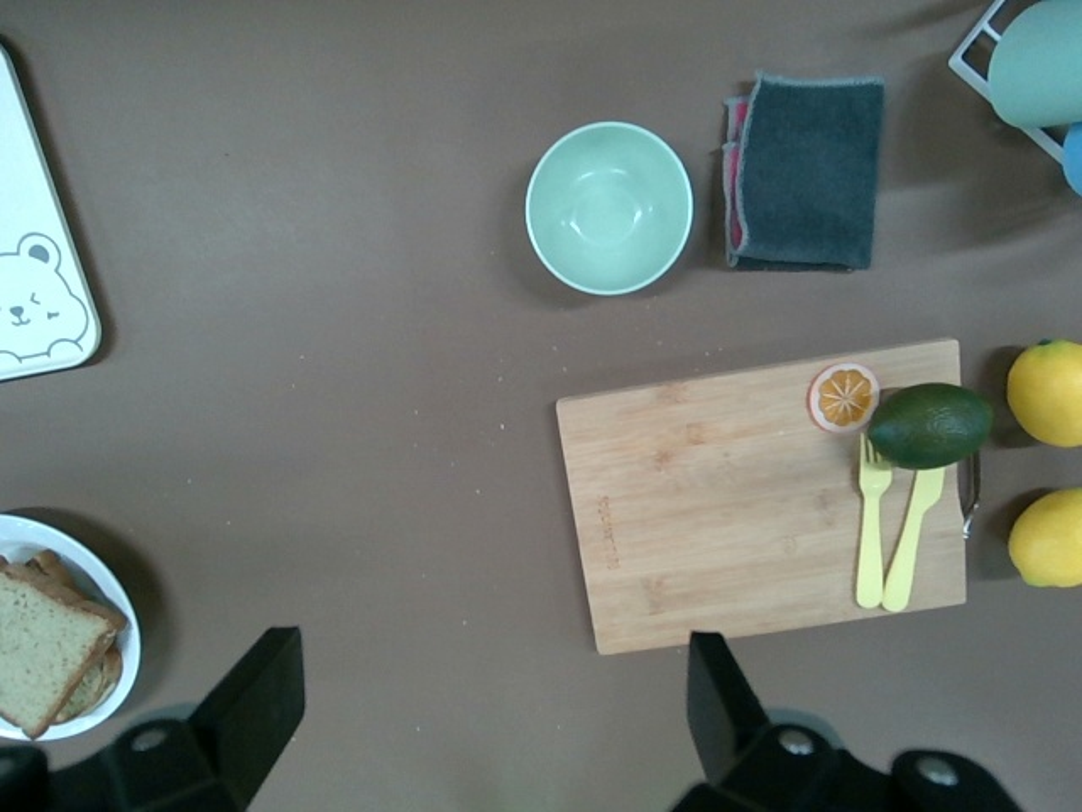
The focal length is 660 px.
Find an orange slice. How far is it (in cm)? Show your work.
Location: (842, 396)
Edges: (808, 397), (878, 397)
Size in the image = 878 − 808 = 70 px
Real size ≈ 5.6 cm
Distance from the camera = focal length × real size / size in the image = 660 × 5.6 / 70 = 52.8 cm
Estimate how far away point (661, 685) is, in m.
0.610
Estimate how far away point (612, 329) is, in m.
0.541
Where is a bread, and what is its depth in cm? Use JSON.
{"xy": [58, 633], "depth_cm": 55.7}
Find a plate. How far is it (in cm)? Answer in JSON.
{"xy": [24, 537], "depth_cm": 57.2}
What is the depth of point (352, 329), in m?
0.547
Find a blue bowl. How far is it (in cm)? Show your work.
Location: (611, 186)
Edges: (609, 122), (609, 293)
Size in the image = 293 − 122 = 171 px
Real size ≈ 12.0 cm
Distance from the camera = focal length × real size / size in the image = 660 × 12.0 / 171 = 46.3 cm
